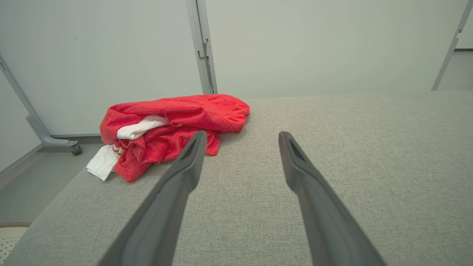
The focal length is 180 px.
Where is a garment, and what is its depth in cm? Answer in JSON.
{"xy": [214, 113], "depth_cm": 27.9}
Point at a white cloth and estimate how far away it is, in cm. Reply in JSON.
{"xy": [130, 132], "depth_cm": 22.8}
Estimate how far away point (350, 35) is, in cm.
62.9
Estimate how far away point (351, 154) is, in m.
0.259
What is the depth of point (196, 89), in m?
0.769
